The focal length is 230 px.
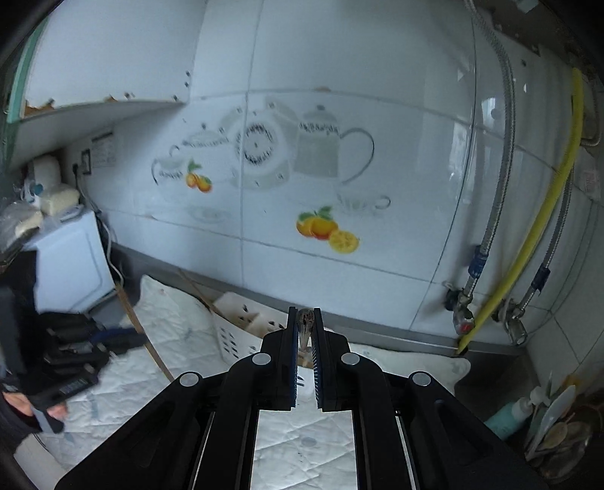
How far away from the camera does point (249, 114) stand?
29.9cm

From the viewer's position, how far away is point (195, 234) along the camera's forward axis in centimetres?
43.1

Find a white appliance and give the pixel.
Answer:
(72, 260)

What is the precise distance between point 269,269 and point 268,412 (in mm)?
257

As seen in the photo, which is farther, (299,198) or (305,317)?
(299,198)

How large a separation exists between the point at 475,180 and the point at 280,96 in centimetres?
30.0

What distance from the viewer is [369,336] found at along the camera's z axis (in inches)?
15.18

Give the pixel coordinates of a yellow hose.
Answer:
[544, 211]

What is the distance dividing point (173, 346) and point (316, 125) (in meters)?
0.49

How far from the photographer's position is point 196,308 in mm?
473

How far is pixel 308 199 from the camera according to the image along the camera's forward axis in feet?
1.10

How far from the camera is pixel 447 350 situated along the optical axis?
347mm

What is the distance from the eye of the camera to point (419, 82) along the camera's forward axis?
0.696ft

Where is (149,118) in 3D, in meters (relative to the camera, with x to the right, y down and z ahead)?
(-0.314, -0.286, 0.341)

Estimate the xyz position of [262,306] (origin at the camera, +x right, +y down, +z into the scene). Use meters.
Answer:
(-0.064, 0.083, 0.375)

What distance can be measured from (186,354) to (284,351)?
1.397ft

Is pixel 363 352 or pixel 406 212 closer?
pixel 406 212

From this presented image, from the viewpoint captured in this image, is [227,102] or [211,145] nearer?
[227,102]

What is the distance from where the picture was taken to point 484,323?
0.32 meters
